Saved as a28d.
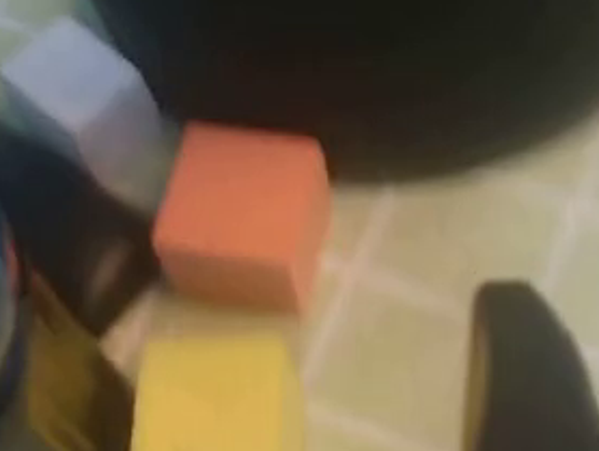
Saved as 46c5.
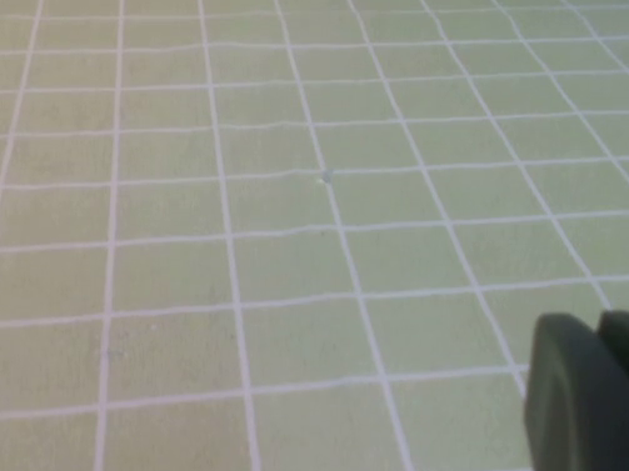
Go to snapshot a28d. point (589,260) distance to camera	0.340 metres
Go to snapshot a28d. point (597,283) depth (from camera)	0.336 metres
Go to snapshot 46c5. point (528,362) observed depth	0.301 metres
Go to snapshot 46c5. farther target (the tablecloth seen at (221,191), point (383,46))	point (383,46)
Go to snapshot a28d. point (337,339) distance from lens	0.337 metres
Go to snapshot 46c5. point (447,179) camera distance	0.384 metres
